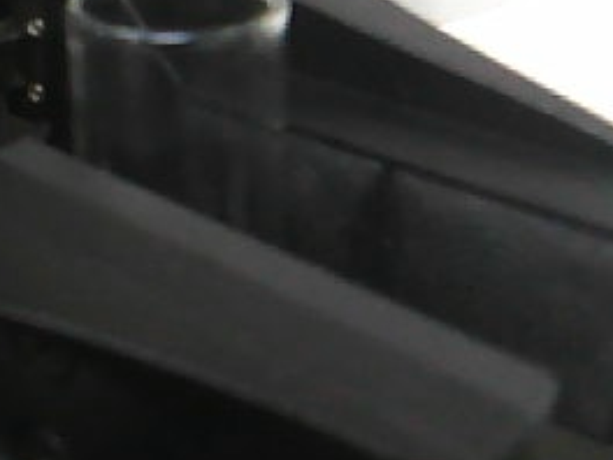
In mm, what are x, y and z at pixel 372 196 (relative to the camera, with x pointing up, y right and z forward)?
(3, 6, 102)

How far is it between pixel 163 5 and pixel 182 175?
0.059 ft

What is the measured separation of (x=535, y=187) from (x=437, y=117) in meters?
0.012

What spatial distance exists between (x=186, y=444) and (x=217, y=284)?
0.42 inches

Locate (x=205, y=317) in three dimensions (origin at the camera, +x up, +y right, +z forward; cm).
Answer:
(-0.6, -0.7, 7.6)

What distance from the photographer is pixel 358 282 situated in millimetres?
116

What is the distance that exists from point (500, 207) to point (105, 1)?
3.9 centimetres

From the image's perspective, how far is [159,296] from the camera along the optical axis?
0.077m

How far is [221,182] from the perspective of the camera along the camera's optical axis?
9.7 centimetres

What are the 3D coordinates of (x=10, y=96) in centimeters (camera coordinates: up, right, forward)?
(1.7, -3.8, 14.5)

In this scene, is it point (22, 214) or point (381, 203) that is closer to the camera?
point (22, 214)

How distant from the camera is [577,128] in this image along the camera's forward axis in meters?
0.100

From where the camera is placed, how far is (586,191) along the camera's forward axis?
0.318ft

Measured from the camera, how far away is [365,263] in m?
0.113

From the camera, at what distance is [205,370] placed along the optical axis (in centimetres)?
7.4

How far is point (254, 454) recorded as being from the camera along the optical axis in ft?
0.244

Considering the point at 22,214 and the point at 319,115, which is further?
the point at 319,115

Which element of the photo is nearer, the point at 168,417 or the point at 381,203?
the point at 168,417

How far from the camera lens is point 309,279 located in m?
0.080

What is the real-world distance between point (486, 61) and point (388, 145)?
0.050 feet
